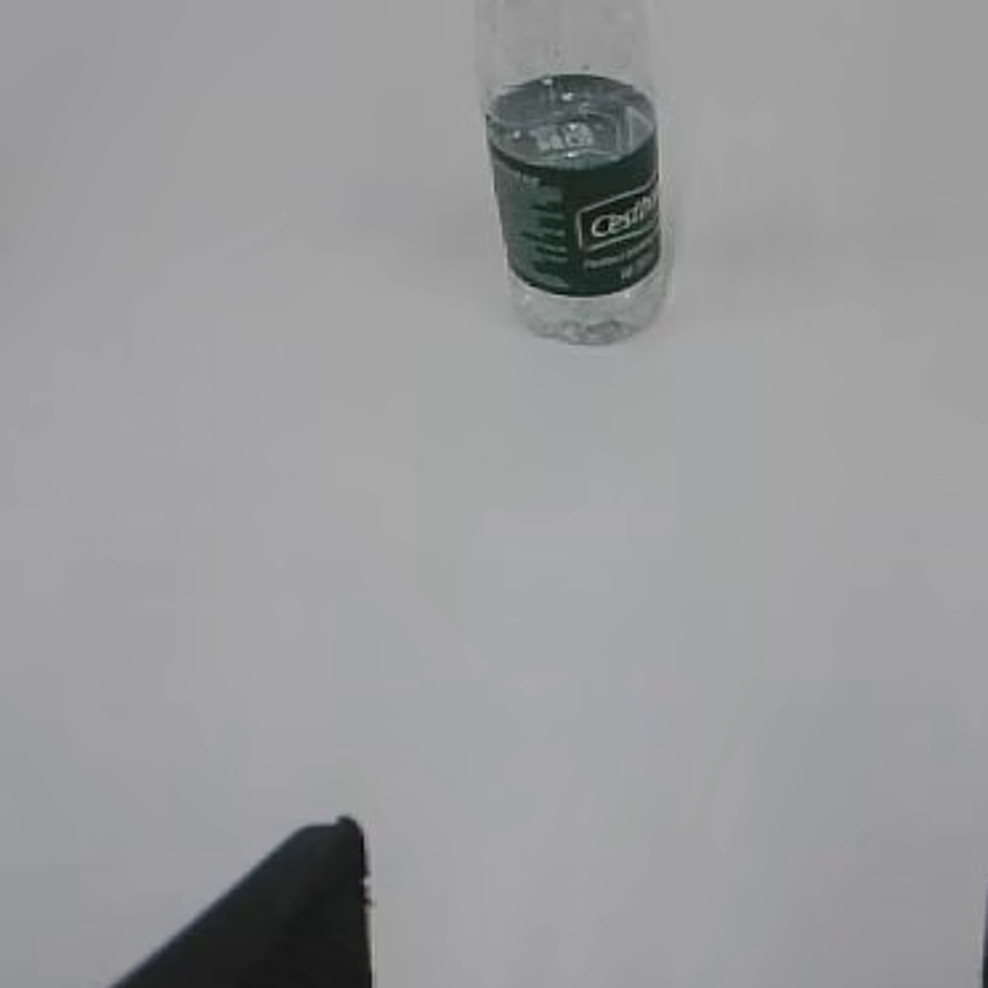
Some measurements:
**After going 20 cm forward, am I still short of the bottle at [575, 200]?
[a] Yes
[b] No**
[a]

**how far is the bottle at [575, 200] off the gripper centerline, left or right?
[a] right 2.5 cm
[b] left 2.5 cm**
[b]

